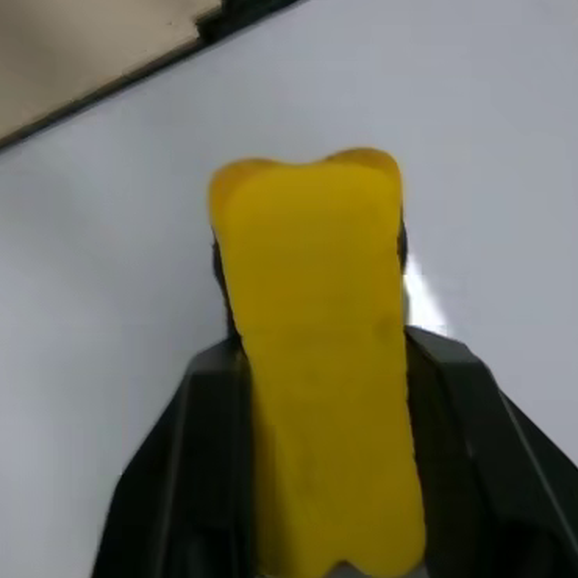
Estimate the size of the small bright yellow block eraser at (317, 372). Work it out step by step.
Actual size ≈ 5.8 cm
Opposite edges: (303, 165), (332, 567)
Apparent size = √((332 - 303)² + (567 - 165)²) = 403 px
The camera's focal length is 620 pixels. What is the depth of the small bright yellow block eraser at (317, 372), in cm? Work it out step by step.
Distance = focal length · actual size / apparent size = 620 · 5.8 / 403 = 8.9 cm
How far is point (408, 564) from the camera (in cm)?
8.1
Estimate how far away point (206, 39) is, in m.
0.162
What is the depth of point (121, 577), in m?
0.060
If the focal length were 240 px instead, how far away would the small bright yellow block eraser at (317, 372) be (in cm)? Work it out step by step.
Distance = focal length · actual size / apparent size = 240 · 5.8 / 403 = 3.5 cm
